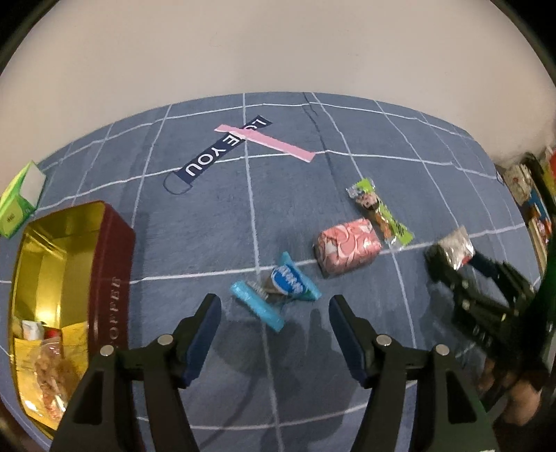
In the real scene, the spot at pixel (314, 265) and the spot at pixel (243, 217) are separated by 3 in, point to point.
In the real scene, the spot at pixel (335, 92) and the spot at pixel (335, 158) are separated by 8 in, point to point.
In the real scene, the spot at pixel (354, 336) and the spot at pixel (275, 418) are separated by 4 in, point to point.
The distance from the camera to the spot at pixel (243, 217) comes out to 7 in.
